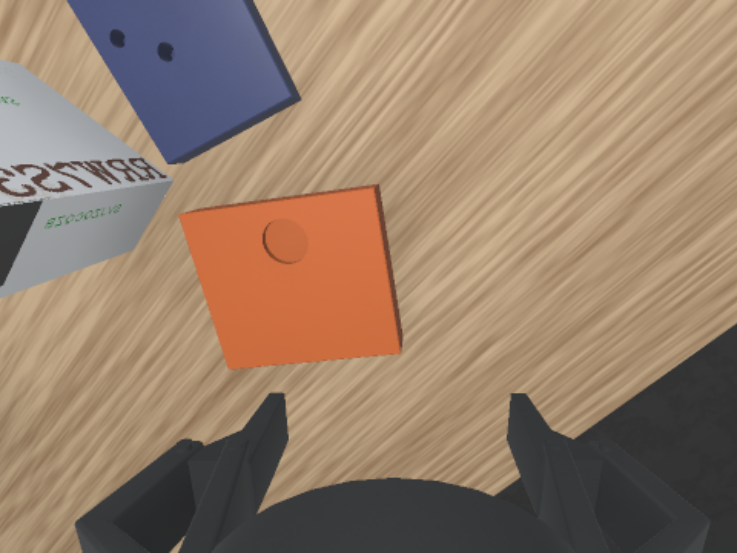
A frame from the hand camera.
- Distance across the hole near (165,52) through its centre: 7 millimeters
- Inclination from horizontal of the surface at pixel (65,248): 90°
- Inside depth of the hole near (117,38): 7 millimeters
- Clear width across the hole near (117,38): 6 millimeters
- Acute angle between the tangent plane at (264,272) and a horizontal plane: 0°
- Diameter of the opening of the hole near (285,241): 19 millimeters
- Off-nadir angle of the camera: 21°
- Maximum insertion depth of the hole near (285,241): 3 millimeters
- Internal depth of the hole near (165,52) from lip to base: 8 millimeters
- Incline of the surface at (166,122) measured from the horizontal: 0°
